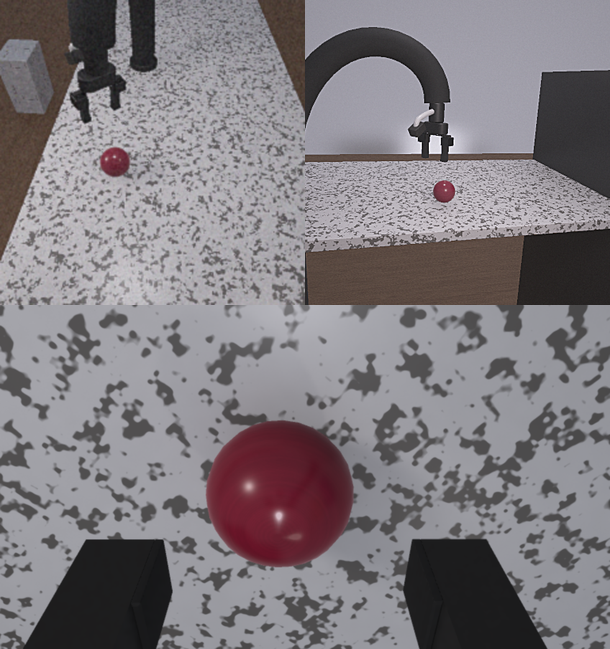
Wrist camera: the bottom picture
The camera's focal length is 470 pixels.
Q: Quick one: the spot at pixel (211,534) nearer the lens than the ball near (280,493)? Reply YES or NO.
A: NO
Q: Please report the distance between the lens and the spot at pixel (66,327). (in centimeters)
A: Estimated at 21.1 cm.
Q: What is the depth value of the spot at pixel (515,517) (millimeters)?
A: It's 264 mm away.
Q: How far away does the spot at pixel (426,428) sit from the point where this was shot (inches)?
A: 9.3 in, roughly.
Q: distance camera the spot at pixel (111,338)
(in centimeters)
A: 21.4 cm, roughly.
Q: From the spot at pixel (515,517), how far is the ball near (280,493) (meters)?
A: That's roughly 0.152 m.
